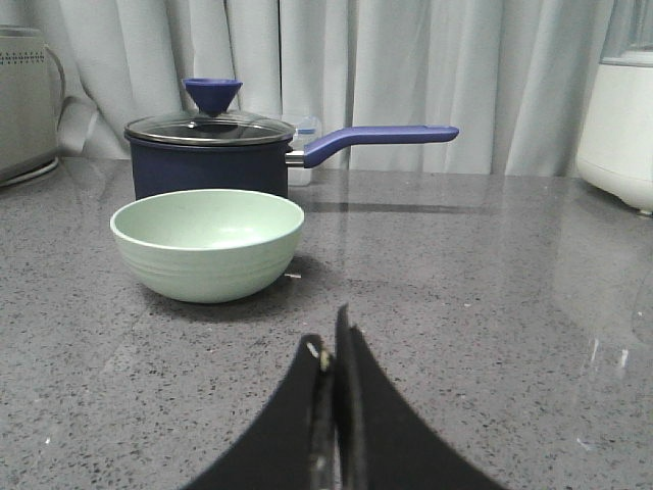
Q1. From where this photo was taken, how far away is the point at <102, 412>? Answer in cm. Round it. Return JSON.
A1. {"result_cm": 25}

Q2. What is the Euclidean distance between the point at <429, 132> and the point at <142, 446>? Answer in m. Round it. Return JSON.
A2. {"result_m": 0.39}

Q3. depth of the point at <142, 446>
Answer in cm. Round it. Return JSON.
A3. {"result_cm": 23}

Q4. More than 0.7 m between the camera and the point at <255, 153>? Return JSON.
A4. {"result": false}

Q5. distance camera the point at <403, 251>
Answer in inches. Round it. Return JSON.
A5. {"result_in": 18}

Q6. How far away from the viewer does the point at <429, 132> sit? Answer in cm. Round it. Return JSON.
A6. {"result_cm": 50}

